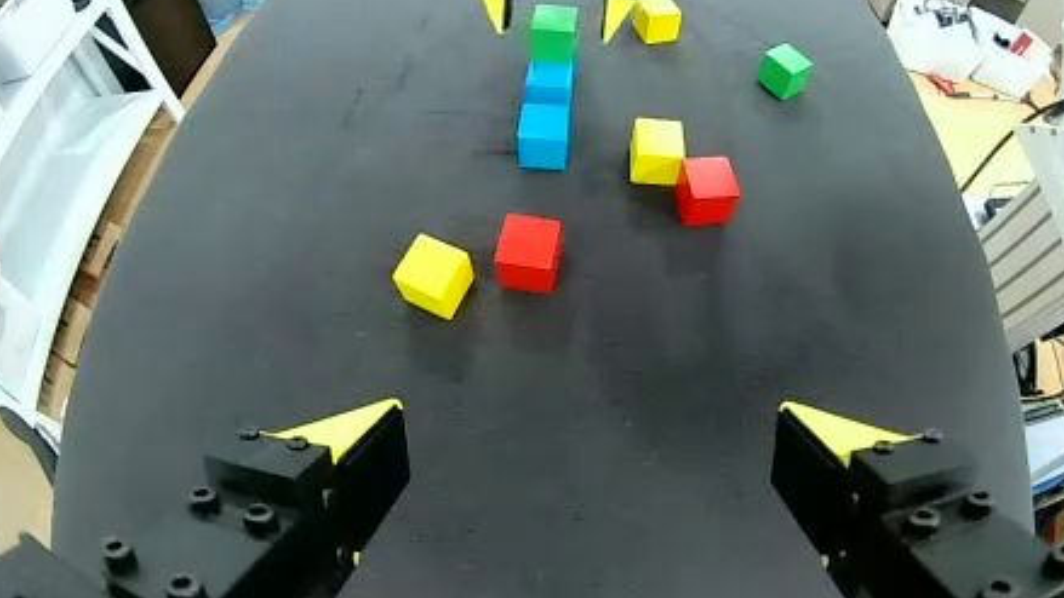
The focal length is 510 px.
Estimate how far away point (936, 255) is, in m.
0.313
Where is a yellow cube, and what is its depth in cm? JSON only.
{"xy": [432, 274], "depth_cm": 25.5}
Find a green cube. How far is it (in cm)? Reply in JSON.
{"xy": [788, 69], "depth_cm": 36.0}
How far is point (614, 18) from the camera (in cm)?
32.3
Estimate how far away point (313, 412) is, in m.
0.236
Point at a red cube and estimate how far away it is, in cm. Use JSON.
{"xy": [529, 248], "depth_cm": 26.7}
